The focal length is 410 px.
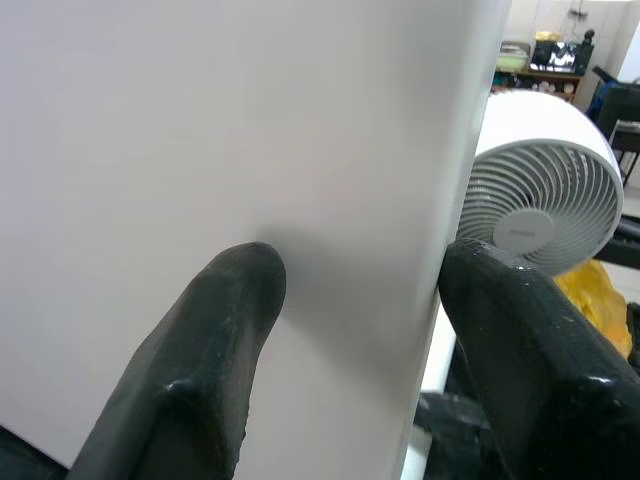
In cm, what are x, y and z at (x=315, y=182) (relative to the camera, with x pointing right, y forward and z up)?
(-0.2, 9.4, 1.3)

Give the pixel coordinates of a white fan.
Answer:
(544, 205)

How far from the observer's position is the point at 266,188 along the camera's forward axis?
0.099 m

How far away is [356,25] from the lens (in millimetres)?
77

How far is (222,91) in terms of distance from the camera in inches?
3.66

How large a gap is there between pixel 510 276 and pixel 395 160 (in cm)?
3.3

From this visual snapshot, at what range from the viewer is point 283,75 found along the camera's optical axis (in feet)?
0.284

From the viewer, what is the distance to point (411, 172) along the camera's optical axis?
8.6cm

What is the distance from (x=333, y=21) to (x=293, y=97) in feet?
0.056

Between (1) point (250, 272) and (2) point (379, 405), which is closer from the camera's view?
(1) point (250, 272)

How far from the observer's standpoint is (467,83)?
75 mm

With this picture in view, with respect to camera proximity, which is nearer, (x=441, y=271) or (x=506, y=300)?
(x=506, y=300)

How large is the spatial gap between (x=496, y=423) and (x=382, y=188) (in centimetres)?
5.0

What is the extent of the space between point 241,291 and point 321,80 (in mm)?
46

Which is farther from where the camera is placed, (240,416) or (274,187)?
(274,187)

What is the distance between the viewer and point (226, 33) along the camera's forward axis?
0.283 feet

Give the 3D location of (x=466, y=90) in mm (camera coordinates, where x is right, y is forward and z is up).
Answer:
(27, 76, 28)

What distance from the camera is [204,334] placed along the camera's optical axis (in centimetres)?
6.2
